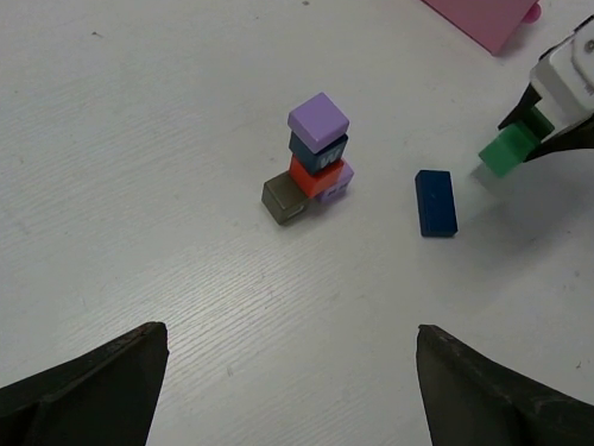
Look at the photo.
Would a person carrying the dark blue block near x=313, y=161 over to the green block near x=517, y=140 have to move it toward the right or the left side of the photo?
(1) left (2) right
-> 2
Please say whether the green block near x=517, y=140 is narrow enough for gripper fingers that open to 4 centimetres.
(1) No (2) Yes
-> 2
